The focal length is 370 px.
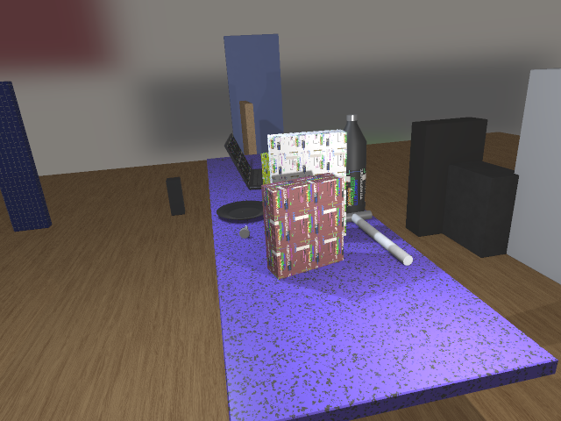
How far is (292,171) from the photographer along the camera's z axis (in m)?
0.965

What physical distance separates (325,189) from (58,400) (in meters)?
1.318

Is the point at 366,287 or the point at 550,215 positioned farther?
the point at 550,215

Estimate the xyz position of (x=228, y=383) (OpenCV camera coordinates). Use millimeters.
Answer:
(-79, 261, 562)

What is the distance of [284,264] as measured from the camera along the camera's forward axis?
835 mm

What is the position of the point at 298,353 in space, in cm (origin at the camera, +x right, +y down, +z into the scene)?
(3.0, 23.6, 61.4)

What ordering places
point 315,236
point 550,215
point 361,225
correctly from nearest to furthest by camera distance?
point 315,236 < point 361,225 < point 550,215

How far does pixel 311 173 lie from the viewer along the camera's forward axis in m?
0.973

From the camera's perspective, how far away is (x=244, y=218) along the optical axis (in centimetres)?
116.9

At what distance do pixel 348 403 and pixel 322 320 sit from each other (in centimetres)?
18.7

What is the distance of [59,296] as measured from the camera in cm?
208.8

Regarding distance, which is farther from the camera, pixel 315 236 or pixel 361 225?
pixel 361 225

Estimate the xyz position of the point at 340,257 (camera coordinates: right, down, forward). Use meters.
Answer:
(0.145, 0.113, 0.903)

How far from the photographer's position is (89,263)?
96.51 inches

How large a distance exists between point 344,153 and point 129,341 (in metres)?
1.332

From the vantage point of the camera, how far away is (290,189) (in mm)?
787

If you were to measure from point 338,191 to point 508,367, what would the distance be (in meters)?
0.450

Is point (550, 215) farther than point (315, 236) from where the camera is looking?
Yes

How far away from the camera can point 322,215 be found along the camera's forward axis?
0.843m

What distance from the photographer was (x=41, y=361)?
5.216 feet

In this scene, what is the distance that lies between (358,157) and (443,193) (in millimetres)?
1611

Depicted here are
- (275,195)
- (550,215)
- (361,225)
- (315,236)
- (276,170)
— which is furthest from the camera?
(550,215)

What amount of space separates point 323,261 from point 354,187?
33.6 centimetres
